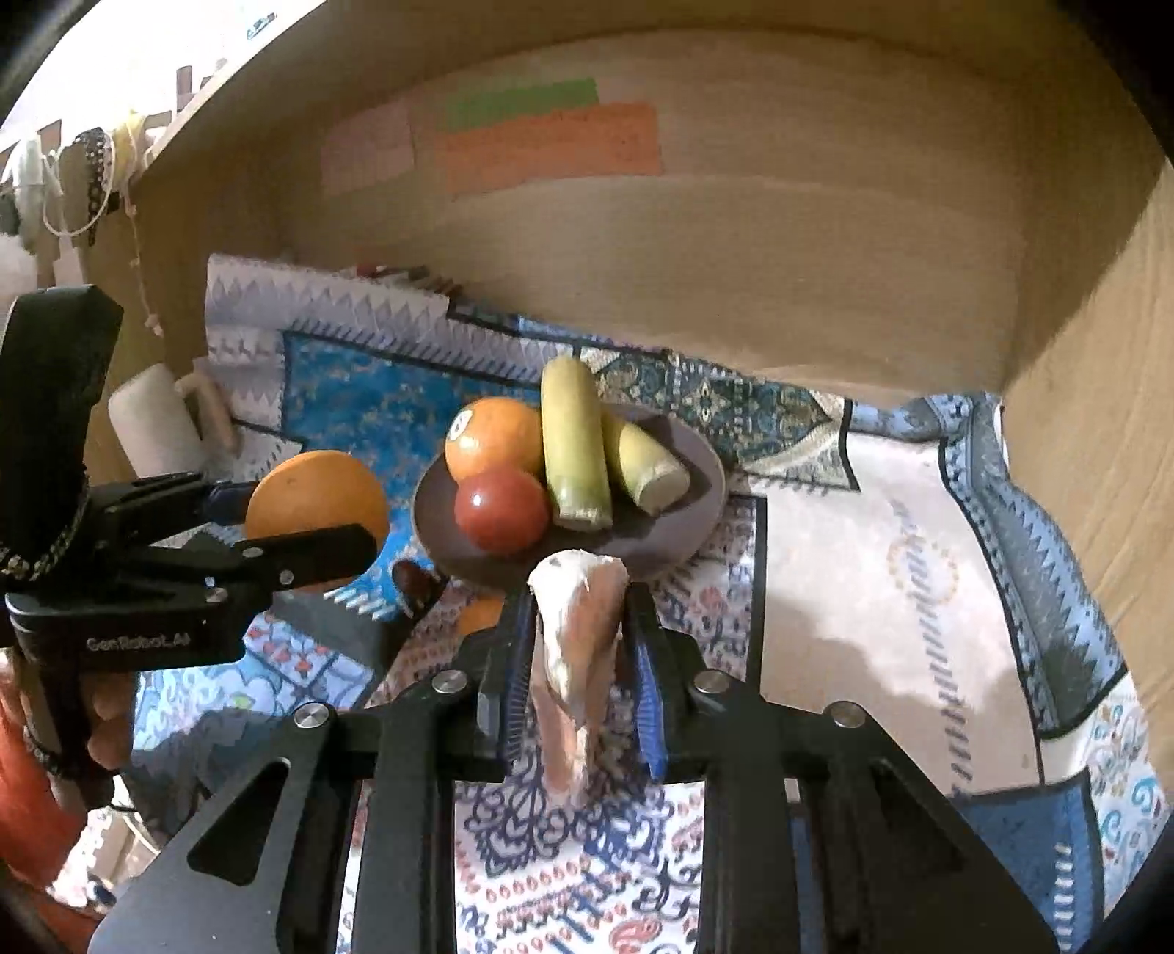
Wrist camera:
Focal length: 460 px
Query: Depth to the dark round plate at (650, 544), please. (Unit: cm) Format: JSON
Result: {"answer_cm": 24.4}
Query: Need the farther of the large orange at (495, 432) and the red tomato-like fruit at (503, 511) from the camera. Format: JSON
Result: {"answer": "large orange"}
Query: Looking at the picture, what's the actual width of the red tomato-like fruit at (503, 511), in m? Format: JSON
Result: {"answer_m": 0.050}
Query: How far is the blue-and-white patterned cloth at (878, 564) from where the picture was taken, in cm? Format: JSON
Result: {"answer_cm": 21.8}
